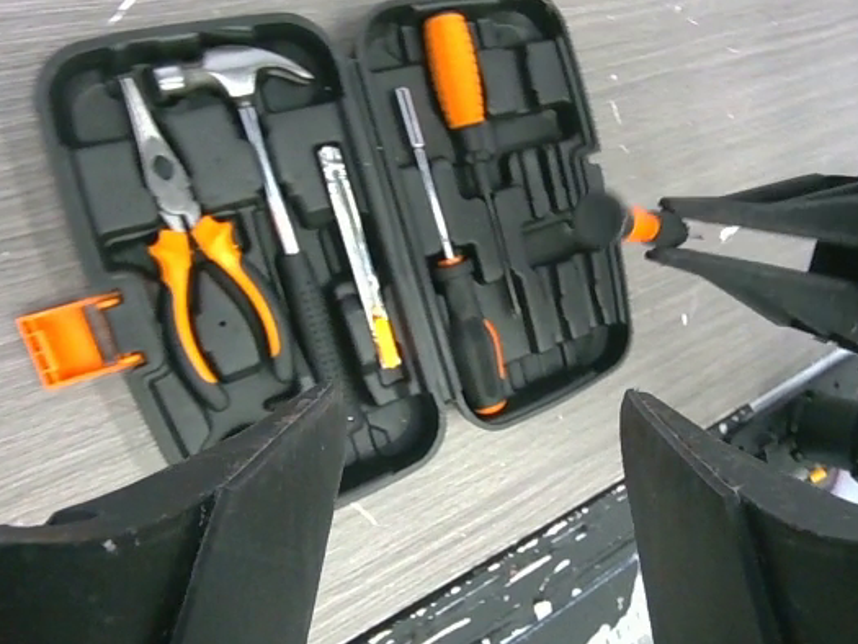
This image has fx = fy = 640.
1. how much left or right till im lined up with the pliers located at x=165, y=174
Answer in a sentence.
Measured left/right from the fingertips, the pliers located at x=165, y=174 sit 156 mm left.
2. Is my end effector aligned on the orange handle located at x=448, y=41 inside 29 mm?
No
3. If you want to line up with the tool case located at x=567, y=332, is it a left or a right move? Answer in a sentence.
Compared with the jaws, the tool case is off to the right.
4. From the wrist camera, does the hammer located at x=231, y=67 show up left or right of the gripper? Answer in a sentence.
To reach the hammer located at x=231, y=67, the hand has to go left.
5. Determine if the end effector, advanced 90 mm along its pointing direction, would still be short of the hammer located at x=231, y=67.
Yes
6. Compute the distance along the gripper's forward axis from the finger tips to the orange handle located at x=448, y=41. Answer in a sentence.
The approach-axis offset between the TCP and the orange handle located at x=448, y=41 is 275 mm.
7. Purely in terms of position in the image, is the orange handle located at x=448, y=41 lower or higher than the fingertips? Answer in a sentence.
In the image, the orange handle located at x=448, y=41 appears higher than the fingertips.
